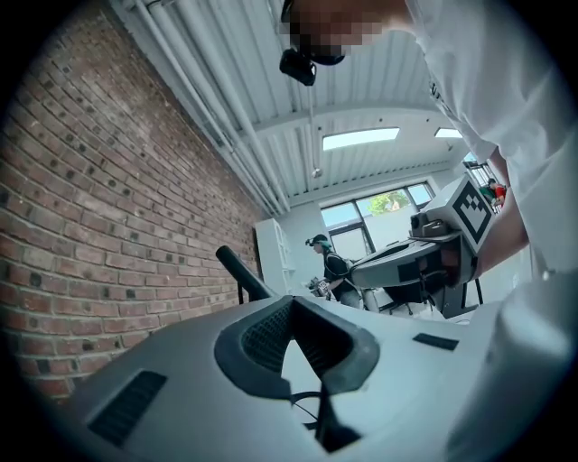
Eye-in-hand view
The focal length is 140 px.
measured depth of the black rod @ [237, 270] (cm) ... 32
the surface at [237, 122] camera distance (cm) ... 131
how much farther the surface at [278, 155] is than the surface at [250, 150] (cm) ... 33
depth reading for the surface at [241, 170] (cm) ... 168
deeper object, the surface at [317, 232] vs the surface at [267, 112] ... surface at [317, 232]
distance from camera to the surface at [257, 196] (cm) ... 237
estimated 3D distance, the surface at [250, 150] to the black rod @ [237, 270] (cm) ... 188
